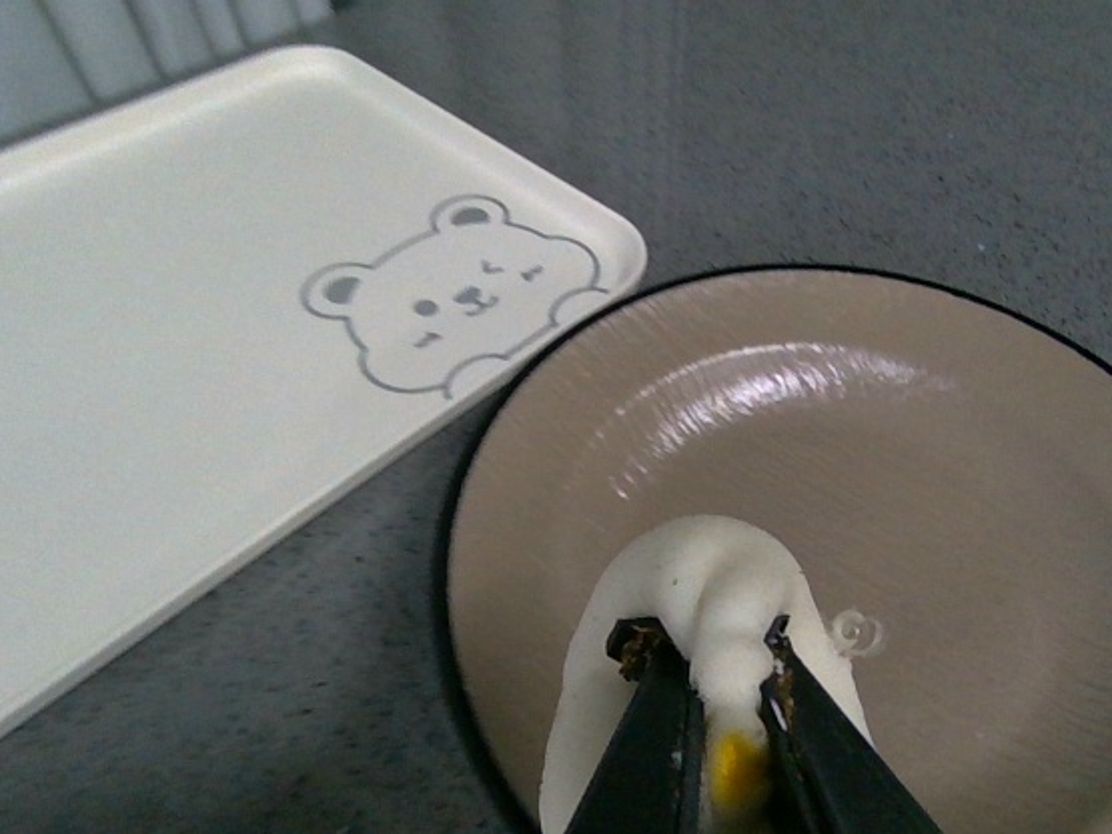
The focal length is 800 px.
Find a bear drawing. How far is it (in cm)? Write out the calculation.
Location: (451, 291)
Edges: (359, 348), (559, 238)
Apparent span = sqrt((559 - 359)**2 + (348 - 238)**2) = 228 px
Real span ~ 10.1 cm
Distance from the camera = focal length * real span / apparent span = 800 * 10.1 / 228 = 35.4 cm
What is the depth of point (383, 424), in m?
0.287
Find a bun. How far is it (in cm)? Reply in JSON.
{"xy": [692, 604], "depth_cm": 9.0}
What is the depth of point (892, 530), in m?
0.247
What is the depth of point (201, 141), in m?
0.408
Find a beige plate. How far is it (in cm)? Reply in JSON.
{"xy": [962, 522], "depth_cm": 24.8}
